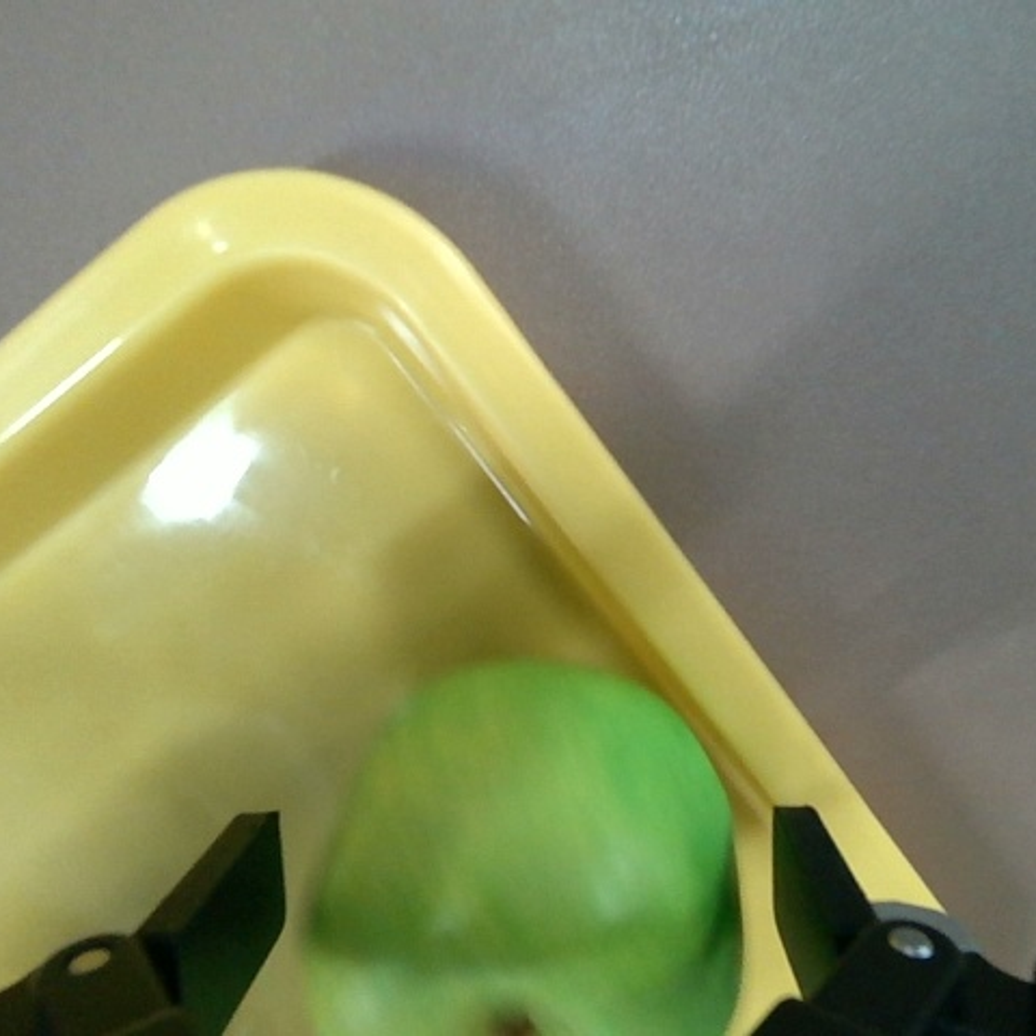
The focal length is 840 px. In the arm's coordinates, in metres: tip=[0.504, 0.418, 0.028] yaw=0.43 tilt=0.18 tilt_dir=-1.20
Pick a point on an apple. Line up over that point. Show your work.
Apple: at (525, 862)
Going straight down, the gripper lands at: (528, 825)
Offset right in the image ≈ 0.002 m
Offset up in the image ≈ 0.019 m (as if seen from straight overhead; perspective puts the point's pixel below the landing spot)
Image right, in the arm's axes = (cos(yaw), sin(yaw)) = (cos(0.43), sin(0.43)) = (0.909, 0.417)
Image up, in the arm's axes = (-sin(yaw), cos(yaw)) = (-0.417, 0.909)
Move = offset right × image right + offset up × image up = 0.002 × (0.909, 0.417) + 0.019 × (-0.417, 0.909) = (-0.006, 0.018) m
Goal = tip + move = (0.504, 0.418) + (-0.006, 0.018) = (0.498, 0.436) m
Distance to move = √((-0.006)² + 0.018²) = 0.019 m
Lined up before the move (within 0.02 m)? 0.019 < 0.02, so yes
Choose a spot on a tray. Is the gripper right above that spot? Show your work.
Tray: at (147, 603)
Going straight down, the gripper lands at: (528, 825)
Offset right in the image ≈ -0.080 m
Offset up in the image ≈ 0.039 m
Image right, in the arm's axes = (cos(yaw), sin(yaw)) = (cos(0.43), sin(0.43)) = (0.909, 0.417)
Image up, in the arm's axes = (-sin(yaw), cos(yaw)) = (-0.417, 0.909)
Move = offset right × image right + offset up × image up = -0.080 × (0.909, 0.417) + 0.039 × (-0.417, 0.909) = (-0.089, 0.002) m
Goal = tip + move = (0.504, 0.418) + (-0.089, 0.002) = (0.415, 0.420) m
Distance to move = √((-0.089)² + 0.002²) = 0.089 m
Lined up (within 0.02 m)? 0.089 ≥ 0.02, so no
